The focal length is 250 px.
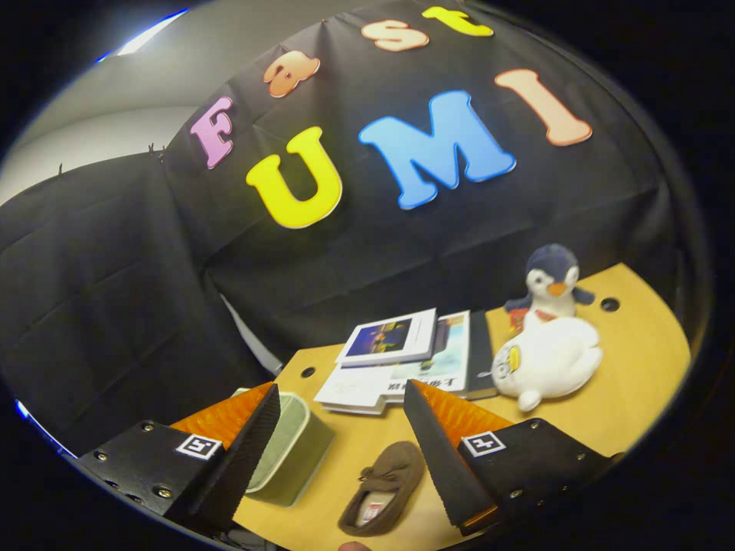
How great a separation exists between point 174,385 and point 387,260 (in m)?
0.972

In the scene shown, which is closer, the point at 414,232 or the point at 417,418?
the point at 417,418

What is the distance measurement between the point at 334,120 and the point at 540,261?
0.644m

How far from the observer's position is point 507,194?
53.5 cm

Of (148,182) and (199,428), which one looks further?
(148,182)

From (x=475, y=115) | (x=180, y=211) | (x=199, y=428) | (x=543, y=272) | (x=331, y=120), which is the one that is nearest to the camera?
(x=199, y=428)

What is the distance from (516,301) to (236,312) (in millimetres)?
1094

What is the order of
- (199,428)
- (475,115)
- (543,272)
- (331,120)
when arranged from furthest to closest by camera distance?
(331,120) → (475,115) → (543,272) → (199,428)

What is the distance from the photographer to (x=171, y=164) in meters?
0.820

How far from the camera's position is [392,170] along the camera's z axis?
1.987 ft

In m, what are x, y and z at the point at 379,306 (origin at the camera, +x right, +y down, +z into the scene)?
(0.039, 0.113, 0.795)

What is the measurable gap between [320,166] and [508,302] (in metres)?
0.626

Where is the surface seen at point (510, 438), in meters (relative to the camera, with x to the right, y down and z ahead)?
(0.056, 0.068, 0.062)

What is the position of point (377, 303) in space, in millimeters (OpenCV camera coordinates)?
(31, 101, 793)

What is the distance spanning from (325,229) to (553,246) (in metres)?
0.605

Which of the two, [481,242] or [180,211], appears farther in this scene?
[180,211]

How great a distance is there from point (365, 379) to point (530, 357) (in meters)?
0.324

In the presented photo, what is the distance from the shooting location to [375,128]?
1.839 ft

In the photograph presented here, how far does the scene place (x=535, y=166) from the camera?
1.527 feet

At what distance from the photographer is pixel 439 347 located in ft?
1.565

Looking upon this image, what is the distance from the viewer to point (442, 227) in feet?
2.095

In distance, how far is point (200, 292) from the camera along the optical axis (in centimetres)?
95.1

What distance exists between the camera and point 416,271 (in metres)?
0.714
